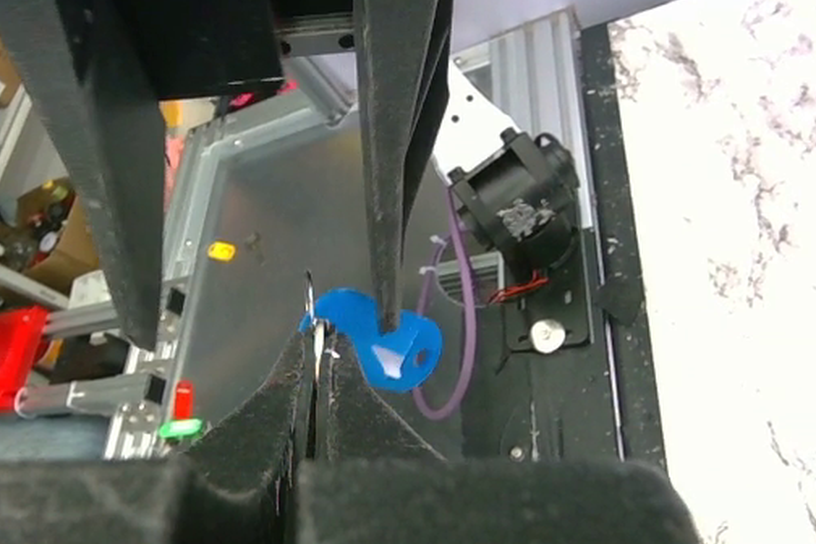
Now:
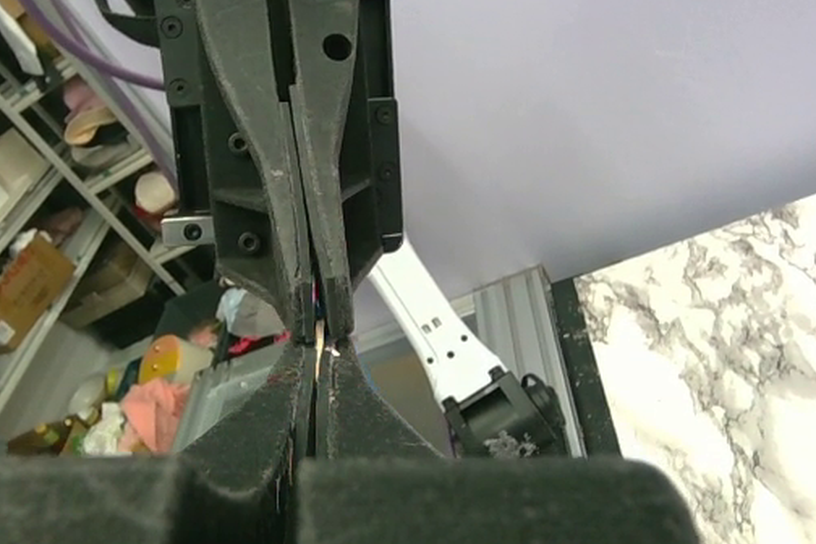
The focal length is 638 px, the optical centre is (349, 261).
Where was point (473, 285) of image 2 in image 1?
[490, 32]
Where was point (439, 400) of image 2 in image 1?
[444, 173]
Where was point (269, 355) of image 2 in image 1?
[269, 112]
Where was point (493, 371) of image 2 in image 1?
[504, 134]
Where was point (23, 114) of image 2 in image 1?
out of view
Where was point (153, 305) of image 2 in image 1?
hidden
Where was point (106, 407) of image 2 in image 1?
hidden
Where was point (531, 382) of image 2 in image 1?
[546, 142]
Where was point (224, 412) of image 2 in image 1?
[219, 171]
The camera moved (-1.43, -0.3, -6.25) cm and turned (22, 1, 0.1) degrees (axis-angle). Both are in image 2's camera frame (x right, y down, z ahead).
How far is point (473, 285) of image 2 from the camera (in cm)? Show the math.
In image 1: (490, 32)
Lens distortion: small
Without the rotation = (490, 32) rotated by (-22, -1, -0.1) degrees = (470, 286)
Disparity in x = 470 - 473 = -3 px, too small to triangulate
Estimated depth ≈ 84.3 cm
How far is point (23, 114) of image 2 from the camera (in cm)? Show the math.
In image 1: out of view, so can't triangulate
Estimated depth ≈ 239.3 cm
